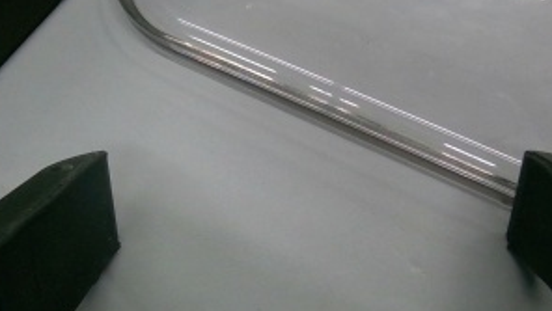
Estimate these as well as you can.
Not the pixel distance, the real one: how far is point (x=2, y=107) from point (x=338, y=51)?
Options: 5 inches | 11 inches
5 inches

Tell me how far it is between point (x=454, y=252) and point (x=114, y=310).
Options: 4 inches | 2 inches
4 inches

Point (x=454, y=252) is how far from the camera?
Options: 5 inches | 21 inches | 8 inches | 13 inches
5 inches

I need the actual distance from point (x=517, y=287) to point (x=267, y=274), not the on-screen one.
Options: 2 inches | 3 inches
3 inches

What distance is point (x=338, y=51) from the camera at?
Options: 10 inches | 4 inches | 3 inches | 6 inches
6 inches

Say the depth of point (x=2, y=107).
Options: 12 inches | 6 inches
6 inches

Point (x=517, y=287) — depth?
Options: 11 inches | 5 inches
5 inches

Estimate the distance from the camera to point (x=267, y=274).
Options: 5 inches | 8 inches
5 inches

